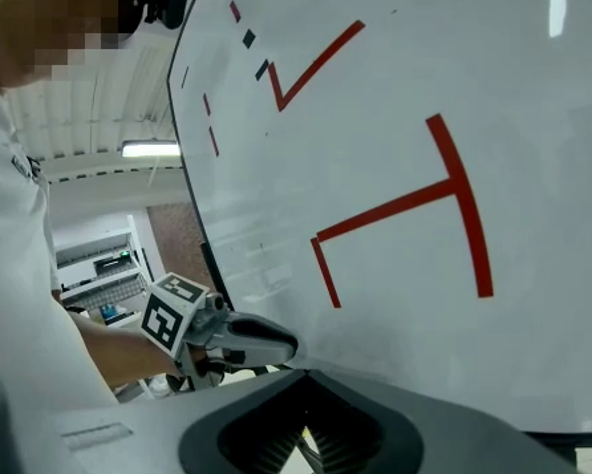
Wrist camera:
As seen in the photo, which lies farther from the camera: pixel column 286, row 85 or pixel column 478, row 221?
pixel column 286, row 85
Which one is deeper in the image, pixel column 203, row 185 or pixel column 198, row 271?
pixel column 198, row 271
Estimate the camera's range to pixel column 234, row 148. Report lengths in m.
0.295 m
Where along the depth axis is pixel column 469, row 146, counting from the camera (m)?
0.093 m
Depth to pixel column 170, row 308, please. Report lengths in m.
0.192 m
